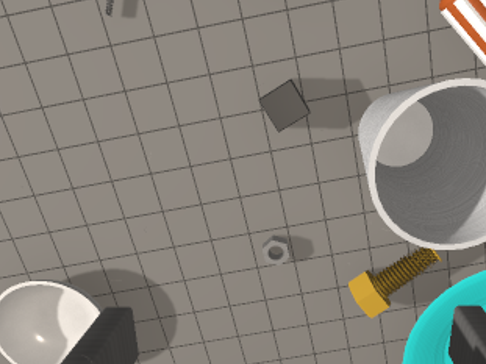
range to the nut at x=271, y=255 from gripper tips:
207 mm
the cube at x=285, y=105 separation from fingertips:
178 mm
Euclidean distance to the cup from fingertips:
184 mm
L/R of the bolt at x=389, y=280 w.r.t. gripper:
Right
